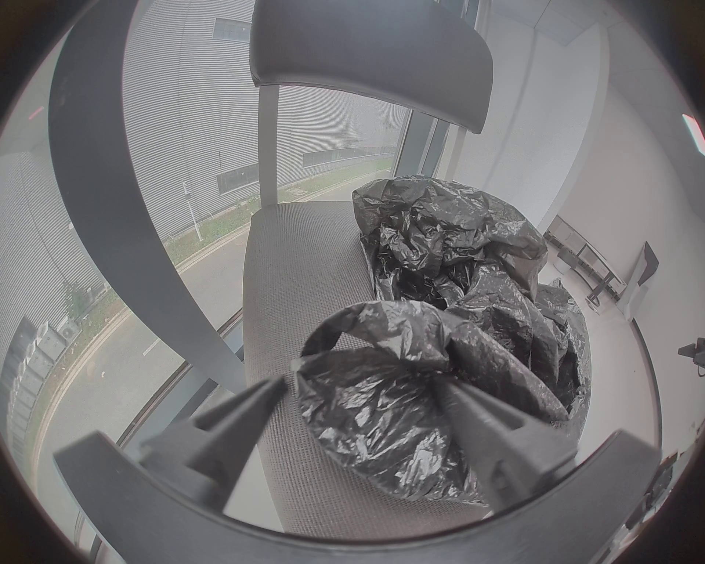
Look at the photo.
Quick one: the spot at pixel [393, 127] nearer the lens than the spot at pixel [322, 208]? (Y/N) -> N.
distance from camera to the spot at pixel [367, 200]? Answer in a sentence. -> The spot at pixel [367, 200] is at a depth of 17.1 centimetres.
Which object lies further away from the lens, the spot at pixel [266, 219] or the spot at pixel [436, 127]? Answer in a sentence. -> Of the spot at pixel [266, 219] and the spot at pixel [436, 127], the camera is farther from the spot at pixel [436, 127].
